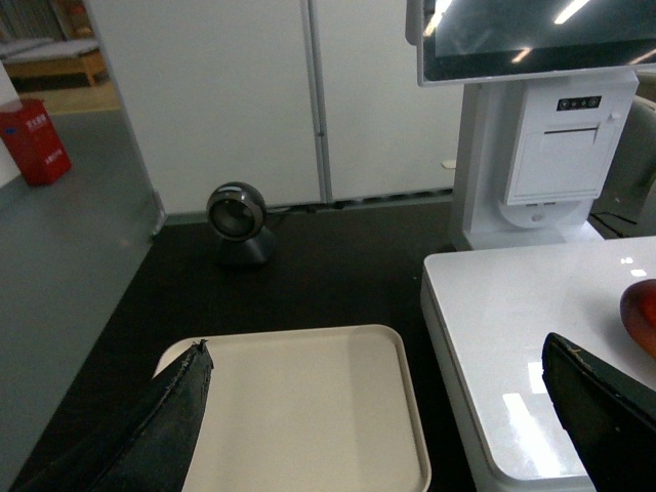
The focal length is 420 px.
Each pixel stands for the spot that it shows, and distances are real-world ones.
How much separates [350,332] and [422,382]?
0.114m

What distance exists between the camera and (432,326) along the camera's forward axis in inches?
19.12

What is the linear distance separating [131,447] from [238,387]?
443 millimetres

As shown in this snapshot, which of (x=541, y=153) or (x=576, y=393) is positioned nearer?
(x=576, y=393)

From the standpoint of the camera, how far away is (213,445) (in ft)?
1.401

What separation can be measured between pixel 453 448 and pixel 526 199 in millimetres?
316

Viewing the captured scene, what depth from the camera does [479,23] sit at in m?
0.394

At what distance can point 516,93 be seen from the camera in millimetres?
464

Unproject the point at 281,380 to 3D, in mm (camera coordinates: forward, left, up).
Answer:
(487, 68, -149)

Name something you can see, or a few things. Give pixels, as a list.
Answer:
- mango (642, 314)
- scale (511, 318)

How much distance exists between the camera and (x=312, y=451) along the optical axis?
41.4 centimetres

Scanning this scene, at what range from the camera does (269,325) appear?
56.4cm

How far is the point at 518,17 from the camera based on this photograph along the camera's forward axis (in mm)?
394

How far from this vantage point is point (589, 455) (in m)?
0.084

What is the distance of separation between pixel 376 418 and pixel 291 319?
0.190 meters

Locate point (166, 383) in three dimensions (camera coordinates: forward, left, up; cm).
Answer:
(8.1, 3.4, -2.6)

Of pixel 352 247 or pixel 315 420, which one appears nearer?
pixel 315 420

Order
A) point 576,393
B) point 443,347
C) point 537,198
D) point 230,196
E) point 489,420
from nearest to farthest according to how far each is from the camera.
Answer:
1. point 576,393
2. point 489,420
3. point 443,347
4. point 537,198
5. point 230,196
